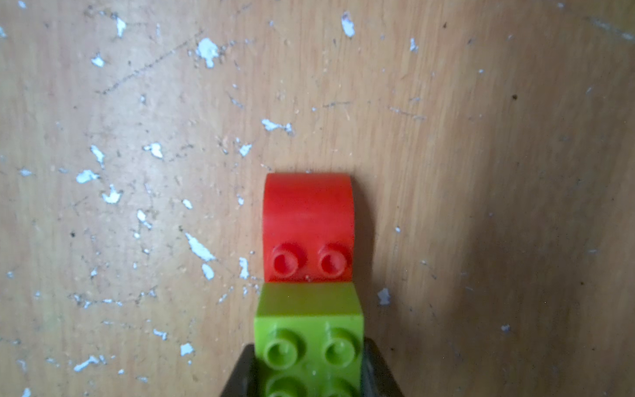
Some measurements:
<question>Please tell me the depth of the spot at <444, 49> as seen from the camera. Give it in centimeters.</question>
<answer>11.1 centimetres</answer>
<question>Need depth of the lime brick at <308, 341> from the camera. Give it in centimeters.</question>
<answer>8.3 centimetres</answer>
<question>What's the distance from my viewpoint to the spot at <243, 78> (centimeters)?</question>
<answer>10.8 centimetres</answer>
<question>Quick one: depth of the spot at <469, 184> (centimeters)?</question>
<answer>12.3 centimetres</answer>
